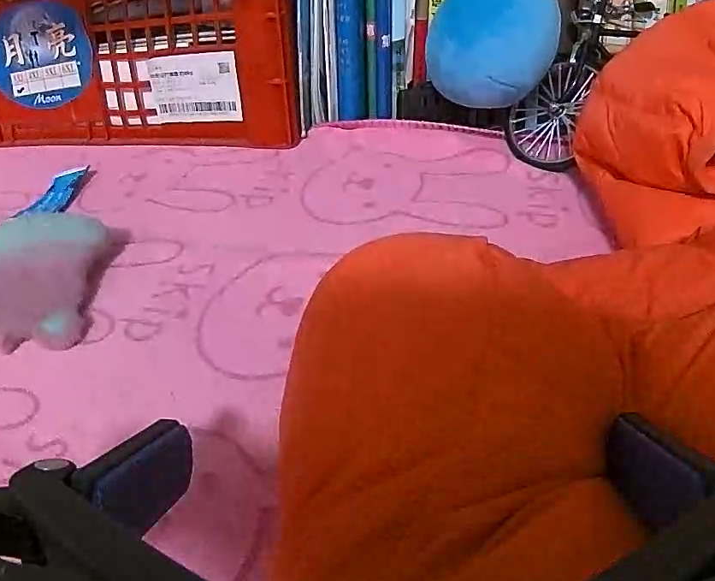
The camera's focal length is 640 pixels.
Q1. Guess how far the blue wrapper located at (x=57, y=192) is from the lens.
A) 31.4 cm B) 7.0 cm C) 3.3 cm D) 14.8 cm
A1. A)

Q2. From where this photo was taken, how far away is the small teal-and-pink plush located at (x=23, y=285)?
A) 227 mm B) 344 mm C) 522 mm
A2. A)

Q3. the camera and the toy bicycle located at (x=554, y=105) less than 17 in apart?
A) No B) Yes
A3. B)

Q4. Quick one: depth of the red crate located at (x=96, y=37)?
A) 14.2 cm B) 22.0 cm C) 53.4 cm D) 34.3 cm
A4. D)

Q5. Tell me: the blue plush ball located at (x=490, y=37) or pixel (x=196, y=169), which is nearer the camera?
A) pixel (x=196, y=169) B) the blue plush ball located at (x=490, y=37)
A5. B)

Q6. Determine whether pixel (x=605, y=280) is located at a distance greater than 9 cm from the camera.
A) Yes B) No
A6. A)

